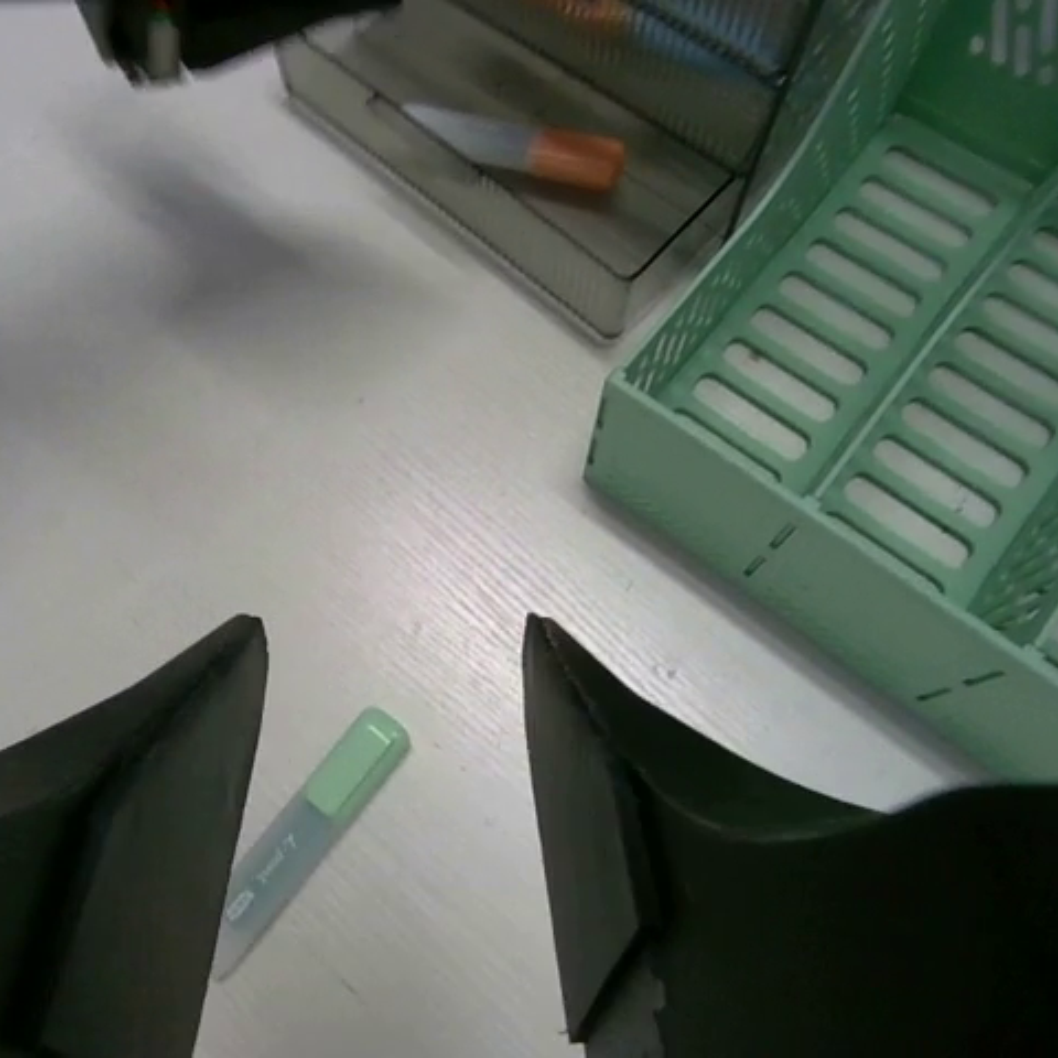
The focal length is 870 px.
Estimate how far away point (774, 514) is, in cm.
30.3
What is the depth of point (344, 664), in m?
0.37
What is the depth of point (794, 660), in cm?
35.9
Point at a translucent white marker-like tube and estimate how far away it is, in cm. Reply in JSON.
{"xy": [578, 159], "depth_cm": 41.8}
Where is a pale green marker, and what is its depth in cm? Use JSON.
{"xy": [364, 759], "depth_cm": 34.5}
